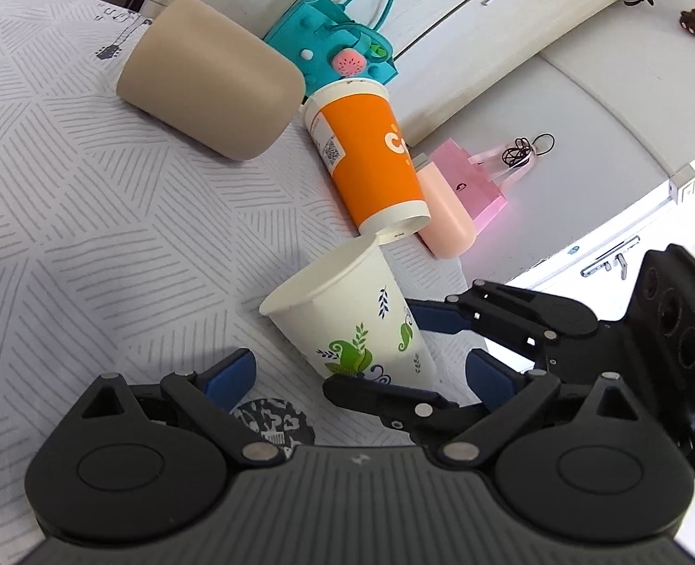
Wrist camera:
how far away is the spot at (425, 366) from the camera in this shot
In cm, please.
Approximately 16.4 centimetres
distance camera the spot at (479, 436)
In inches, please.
Approximately 2.5 inches
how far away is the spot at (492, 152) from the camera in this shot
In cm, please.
Approximately 91.1 centimetres
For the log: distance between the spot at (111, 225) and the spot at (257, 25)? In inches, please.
Approximately 33.4 inches
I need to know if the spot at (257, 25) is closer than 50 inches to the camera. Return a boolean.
True
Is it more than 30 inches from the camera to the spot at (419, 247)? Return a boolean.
False
